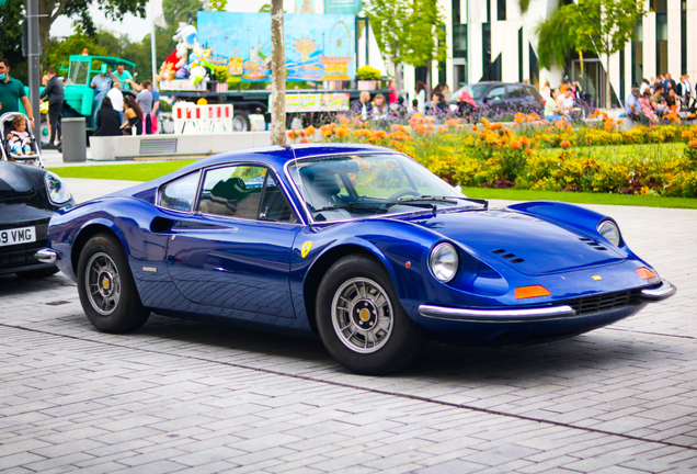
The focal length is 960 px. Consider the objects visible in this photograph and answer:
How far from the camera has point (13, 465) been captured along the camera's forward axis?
405 cm

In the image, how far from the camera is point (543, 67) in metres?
55.1

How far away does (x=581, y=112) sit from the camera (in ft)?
79.7

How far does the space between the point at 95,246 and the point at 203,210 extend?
988 mm

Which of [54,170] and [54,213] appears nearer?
[54,213]

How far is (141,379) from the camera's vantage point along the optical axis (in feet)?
18.0

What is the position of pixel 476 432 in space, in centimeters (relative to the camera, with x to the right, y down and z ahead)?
(57, 87, 429)

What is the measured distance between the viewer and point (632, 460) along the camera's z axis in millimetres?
3877

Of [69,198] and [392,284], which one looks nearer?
[392,284]

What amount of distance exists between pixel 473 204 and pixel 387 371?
4.76 ft

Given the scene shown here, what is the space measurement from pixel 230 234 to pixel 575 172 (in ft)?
34.3

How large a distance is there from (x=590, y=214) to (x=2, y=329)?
4275 millimetres

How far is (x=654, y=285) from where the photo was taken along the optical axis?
18.2 ft

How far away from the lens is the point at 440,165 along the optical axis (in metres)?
16.8

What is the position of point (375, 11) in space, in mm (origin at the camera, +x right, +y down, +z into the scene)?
(1292, -10837, 46406)

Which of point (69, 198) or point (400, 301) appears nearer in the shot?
point (400, 301)

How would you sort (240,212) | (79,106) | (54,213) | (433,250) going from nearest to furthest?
(433,250) < (240,212) < (54,213) < (79,106)

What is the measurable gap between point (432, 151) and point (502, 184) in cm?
186

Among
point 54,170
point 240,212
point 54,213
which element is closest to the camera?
point 240,212

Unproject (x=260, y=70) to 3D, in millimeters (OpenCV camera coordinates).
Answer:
(-3325, -6257, 36344)

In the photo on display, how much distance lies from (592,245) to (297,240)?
1712 mm

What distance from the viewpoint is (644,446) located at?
4.06 m

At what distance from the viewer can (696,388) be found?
4.98 meters
